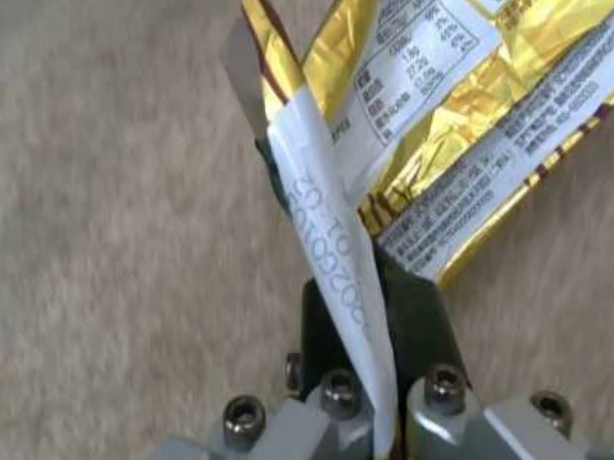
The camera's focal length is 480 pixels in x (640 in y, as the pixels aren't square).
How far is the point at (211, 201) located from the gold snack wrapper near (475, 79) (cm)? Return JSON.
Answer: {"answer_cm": 8.5}
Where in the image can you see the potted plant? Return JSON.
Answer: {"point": null}
